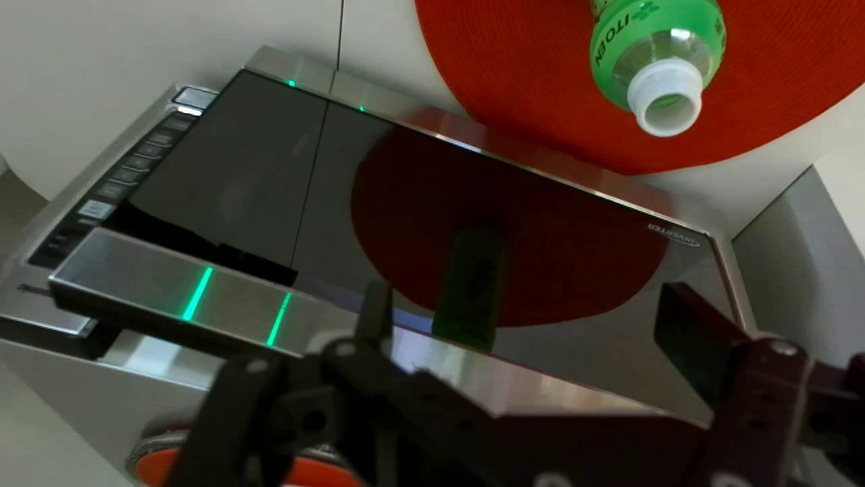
Q: how wide the small white cap at pixel (671, 76) is, in cm?
A: 3.3 centimeters
Q: I want to know how far the bottle at pixel (659, 39) is from the camera. [cm]
A: 23.5 centimeters
